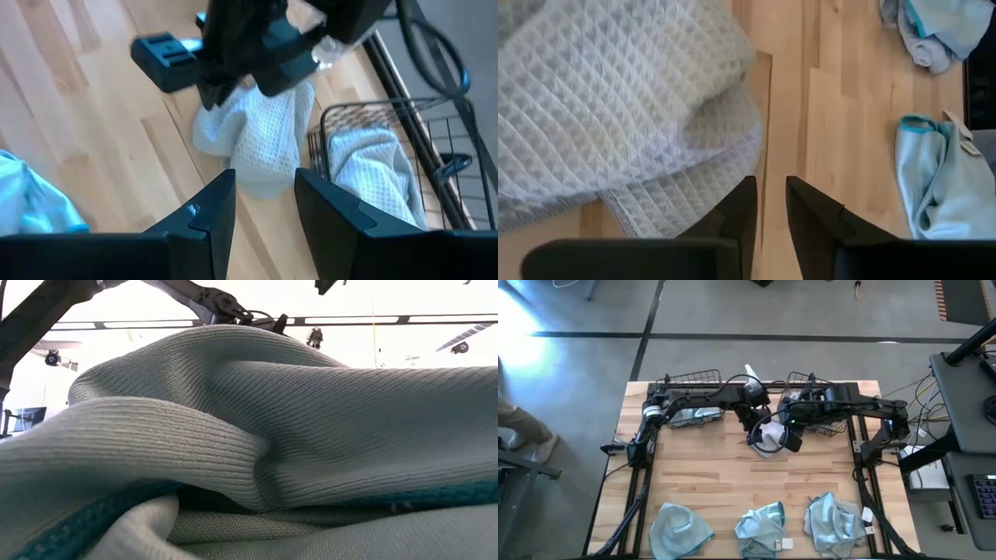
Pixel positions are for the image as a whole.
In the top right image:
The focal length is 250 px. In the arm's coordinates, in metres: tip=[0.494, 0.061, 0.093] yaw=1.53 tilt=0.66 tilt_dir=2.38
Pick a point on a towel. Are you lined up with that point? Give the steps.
Towel: at (615, 93)
Spot straight below the gripper: (724, 183)
Offset right in the image ~ -0.064 m
Offset up in the image ~ 0.044 m
Image right, in the arm's axes = (cos(yaw), sin(yaw)) = (cos(1.53), sin(1.53)) = (0.041, 0.999)
Image up, in the arm's axes = (-sin(yaw), cos(yaw)) = (-0.999, 0.041)
Move = offset right * image right + offset up * image up = -0.064 * (0.041, 0.999) + 0.044 * (-0.999, 0.041) = (-0.047, -0.062) m
Goal = tip + move = (0.494, 0.061) + (-0.047, -0.062) = (0.447, -0.001) m
Length of the move = sqrt((-0.047)**2 + (-0.062)**2) = 0.078 m
Lined up (within 0.02 m)? 0.078 >= 0.02, so no
